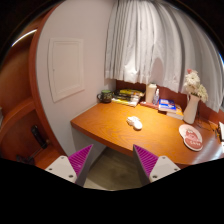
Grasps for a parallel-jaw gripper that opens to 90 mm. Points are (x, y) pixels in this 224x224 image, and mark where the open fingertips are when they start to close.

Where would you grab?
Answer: [[133, 131], [143, 124]]

